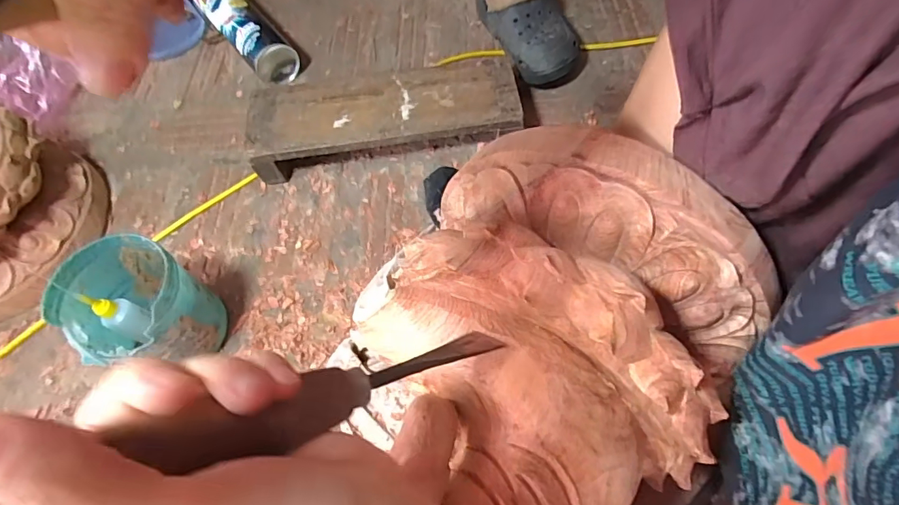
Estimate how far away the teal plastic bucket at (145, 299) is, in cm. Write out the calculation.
Opposite edges: (40, 306), (226, 306)
Actual span ~ 18.6 cm
Span in the image = 226 - 40 = 186 px
Focal length ~ 470 px
Distance = focal length * actual span / span in the image = 470 * 18.6 / 186 = 47.0 cm
